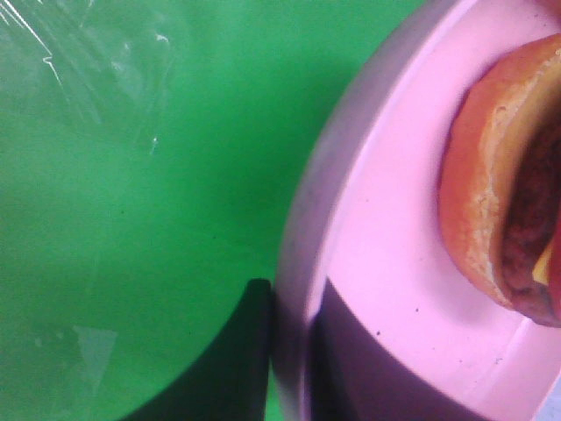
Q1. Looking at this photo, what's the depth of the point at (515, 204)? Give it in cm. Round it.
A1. Roughly 15 cm.

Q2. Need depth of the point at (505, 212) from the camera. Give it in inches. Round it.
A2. Roughly 6 in.

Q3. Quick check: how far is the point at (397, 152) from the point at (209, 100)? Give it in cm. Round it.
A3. Roughly 11 cm.

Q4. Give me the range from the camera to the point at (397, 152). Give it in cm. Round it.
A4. Roughly 14 cm.

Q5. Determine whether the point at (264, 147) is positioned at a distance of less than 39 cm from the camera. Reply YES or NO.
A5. YES.

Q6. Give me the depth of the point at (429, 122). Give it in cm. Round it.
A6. Roughly 14 cm.

